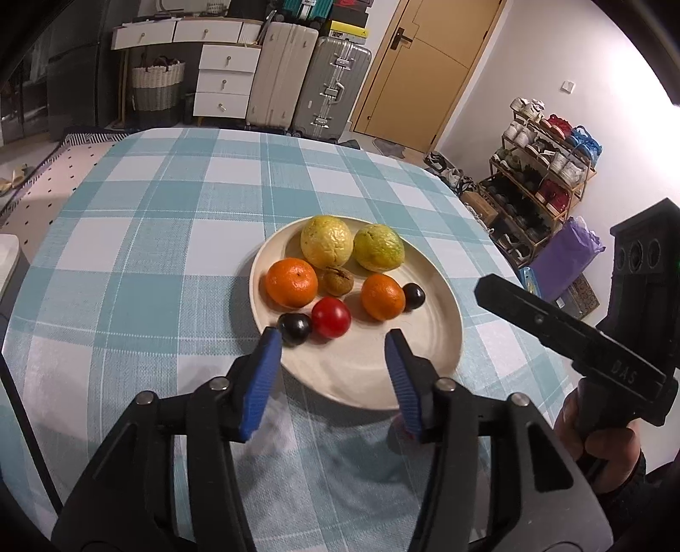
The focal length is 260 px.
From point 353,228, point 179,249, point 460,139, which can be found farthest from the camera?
point 460,139

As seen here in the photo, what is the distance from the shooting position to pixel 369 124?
8.550 ft

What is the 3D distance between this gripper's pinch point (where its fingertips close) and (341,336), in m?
0.096

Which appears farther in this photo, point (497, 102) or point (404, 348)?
point (497, 102)

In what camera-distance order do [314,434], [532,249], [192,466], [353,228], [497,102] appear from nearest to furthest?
[192,466] → [314,434] → [353,228] → [532,249] → [497,102]

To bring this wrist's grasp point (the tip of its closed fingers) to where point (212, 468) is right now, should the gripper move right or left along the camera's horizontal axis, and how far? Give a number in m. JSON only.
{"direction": "left", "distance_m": 0.027}

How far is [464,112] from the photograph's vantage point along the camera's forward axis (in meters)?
2.483

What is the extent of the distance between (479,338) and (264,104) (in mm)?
1999

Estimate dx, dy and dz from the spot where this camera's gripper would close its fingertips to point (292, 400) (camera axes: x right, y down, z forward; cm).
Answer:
(-3.2, 7.2, 5.6)

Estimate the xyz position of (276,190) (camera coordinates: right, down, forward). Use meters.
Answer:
(-0.085, -0.113, 0.373)

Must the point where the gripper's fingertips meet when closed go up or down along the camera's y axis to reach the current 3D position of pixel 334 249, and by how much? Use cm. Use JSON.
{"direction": "up", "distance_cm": 5.1}

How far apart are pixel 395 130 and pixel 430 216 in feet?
8.940

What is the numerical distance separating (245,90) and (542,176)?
7.522ft

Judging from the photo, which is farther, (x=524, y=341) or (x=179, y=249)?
(x=524, y=341)

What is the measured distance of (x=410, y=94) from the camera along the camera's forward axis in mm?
2357

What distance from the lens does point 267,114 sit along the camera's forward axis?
1.707 metres

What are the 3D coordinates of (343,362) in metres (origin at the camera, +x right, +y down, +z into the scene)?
(0.009, 0.086, 0.221)

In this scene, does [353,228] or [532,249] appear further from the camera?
[532,249]

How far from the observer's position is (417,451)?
0.180 metres

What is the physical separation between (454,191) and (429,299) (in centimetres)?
217.6

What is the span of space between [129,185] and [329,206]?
1.014ft

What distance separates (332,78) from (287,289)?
1.915 metres

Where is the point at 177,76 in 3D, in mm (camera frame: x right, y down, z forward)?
(-1122, -1370, 1253)

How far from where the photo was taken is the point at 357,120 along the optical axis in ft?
8.329

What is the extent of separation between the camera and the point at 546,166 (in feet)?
4.125

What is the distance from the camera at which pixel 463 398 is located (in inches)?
2.62

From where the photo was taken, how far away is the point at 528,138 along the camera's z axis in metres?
1.359
